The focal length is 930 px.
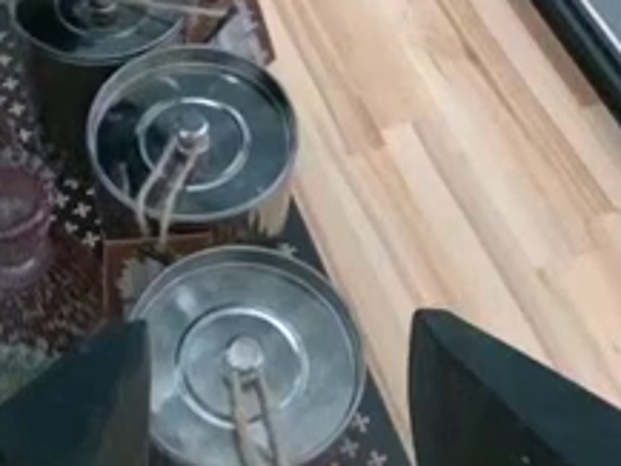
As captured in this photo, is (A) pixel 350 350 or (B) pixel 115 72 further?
(B) pixel 115 72

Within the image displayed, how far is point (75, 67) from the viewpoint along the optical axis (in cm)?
34.5

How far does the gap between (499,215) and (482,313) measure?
70 millimetres

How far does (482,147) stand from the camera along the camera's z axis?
0.62 m

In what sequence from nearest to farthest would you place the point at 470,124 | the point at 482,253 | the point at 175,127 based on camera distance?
the point at 175,127
the point at 482,253
the point at 470,124

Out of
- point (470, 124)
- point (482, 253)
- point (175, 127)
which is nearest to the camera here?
point (175, 127)

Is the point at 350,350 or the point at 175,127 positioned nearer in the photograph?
the point at 350,350

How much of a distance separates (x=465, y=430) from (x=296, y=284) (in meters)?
0.21

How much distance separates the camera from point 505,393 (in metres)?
0.08

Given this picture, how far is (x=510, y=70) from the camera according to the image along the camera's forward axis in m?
0.66

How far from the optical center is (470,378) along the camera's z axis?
8.8 cm

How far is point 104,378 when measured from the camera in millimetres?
84

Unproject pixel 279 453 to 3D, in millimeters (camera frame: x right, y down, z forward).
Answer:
(-10, 63, 271)

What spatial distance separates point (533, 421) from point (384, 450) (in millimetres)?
298

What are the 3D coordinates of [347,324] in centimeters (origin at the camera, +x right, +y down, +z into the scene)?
(1.1, 2.9, 30.1)

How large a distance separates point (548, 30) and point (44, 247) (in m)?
0.46

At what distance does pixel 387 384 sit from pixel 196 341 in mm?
256

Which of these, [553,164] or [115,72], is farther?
[553,164]

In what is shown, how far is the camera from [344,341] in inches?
11.74

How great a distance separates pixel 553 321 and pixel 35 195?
0.35m

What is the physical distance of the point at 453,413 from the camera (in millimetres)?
93

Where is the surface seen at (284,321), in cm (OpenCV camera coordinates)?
(-0.9, 2.8, 29.9)

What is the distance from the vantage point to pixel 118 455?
3.24 inches
